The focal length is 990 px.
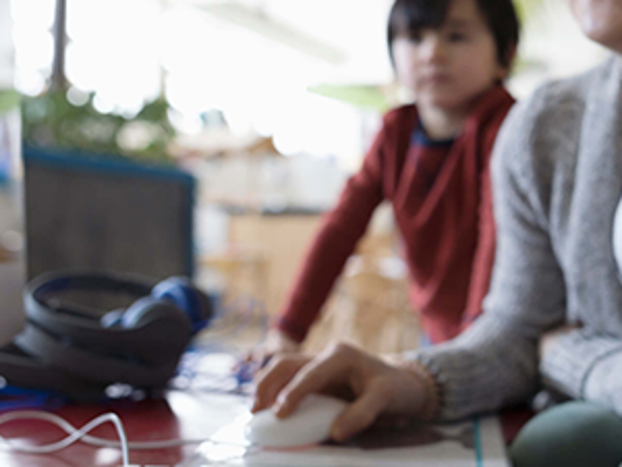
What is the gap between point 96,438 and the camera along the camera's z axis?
32.7 inches

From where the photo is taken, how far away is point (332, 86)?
9.80 meters

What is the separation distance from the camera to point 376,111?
34.3 ft

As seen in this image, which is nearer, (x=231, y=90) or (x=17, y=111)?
(x=17, y=111)

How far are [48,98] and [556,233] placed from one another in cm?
128

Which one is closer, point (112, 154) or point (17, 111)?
point (17, 111)

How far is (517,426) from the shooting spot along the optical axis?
38.9 inches

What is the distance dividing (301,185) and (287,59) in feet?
7.90

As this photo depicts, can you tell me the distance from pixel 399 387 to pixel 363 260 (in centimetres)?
442

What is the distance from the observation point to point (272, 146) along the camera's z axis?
6.26 meters

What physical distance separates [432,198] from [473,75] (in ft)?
0.90

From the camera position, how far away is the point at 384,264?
5.23 m

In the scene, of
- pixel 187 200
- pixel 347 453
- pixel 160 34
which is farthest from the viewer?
pixel 160 34

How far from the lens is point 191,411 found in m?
0.98

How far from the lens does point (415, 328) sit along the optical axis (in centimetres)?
478

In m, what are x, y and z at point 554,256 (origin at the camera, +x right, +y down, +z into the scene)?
(0.30, 0.03, 1.18)

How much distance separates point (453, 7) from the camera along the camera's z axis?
2010 millimetres

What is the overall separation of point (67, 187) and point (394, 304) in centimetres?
288

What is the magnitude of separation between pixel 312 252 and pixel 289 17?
8.43 meters

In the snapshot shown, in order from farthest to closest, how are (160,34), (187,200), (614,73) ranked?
(160,34) → (187,200) → (614,73)

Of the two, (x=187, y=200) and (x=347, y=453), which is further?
(x=187, y=200)

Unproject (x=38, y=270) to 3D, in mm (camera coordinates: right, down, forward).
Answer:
(-433, 60, 1646)

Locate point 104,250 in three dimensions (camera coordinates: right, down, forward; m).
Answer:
(-0.35, 0.03, 1.73)
